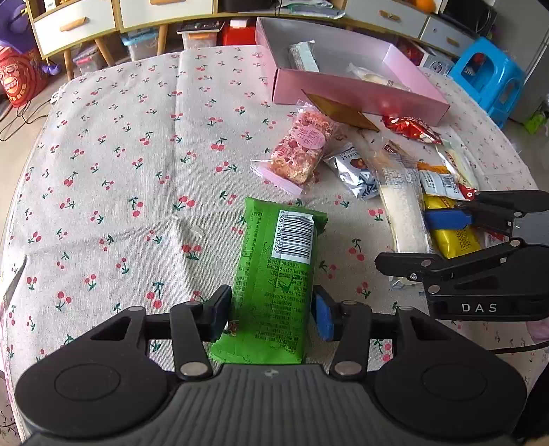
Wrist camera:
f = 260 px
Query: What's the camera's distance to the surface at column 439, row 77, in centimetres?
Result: 42.1
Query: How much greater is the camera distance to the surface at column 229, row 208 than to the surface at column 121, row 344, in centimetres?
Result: 13.7
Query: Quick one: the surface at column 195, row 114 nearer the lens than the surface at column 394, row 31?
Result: yes
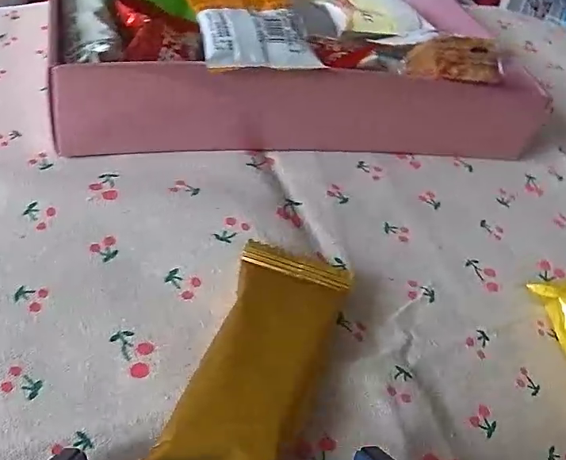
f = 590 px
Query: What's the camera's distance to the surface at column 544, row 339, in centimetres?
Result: 22.7
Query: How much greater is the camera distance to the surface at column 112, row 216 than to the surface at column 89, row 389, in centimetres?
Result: 5.2
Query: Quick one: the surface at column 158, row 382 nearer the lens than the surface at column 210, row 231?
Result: yes
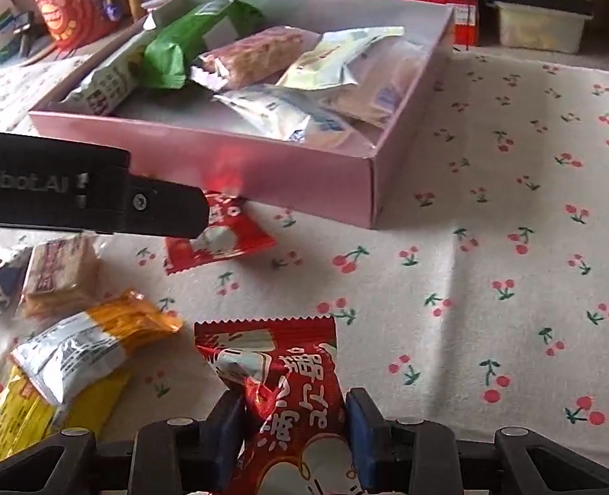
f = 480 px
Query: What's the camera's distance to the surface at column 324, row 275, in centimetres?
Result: 22.3
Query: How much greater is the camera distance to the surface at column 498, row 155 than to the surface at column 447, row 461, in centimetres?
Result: 18.8
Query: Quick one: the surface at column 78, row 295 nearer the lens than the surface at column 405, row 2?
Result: yes
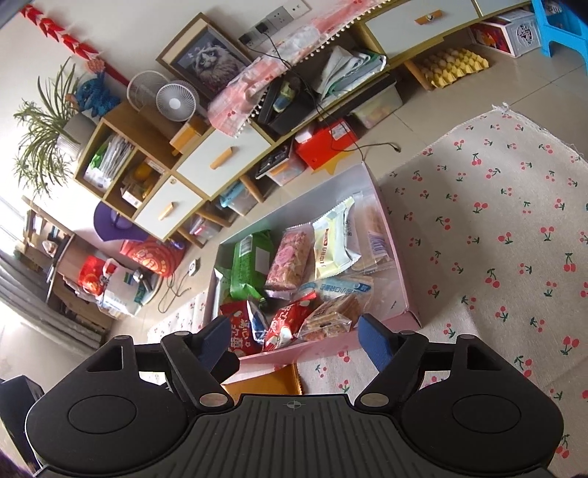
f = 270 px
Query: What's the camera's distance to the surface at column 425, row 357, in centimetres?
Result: 7.8
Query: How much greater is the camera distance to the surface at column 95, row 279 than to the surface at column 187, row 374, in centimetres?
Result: 138.9
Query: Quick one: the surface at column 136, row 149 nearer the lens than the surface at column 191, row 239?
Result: yes
